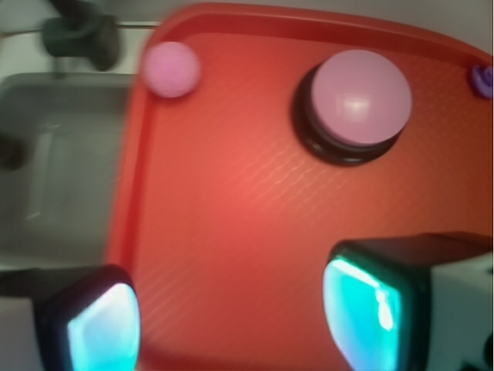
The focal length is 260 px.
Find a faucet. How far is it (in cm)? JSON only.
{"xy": [85, 32], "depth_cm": 20.2}
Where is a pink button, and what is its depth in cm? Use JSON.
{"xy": [360, 93], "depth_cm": 18.1}
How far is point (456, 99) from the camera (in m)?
0.22
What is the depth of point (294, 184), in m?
0.22
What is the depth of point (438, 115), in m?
0.22
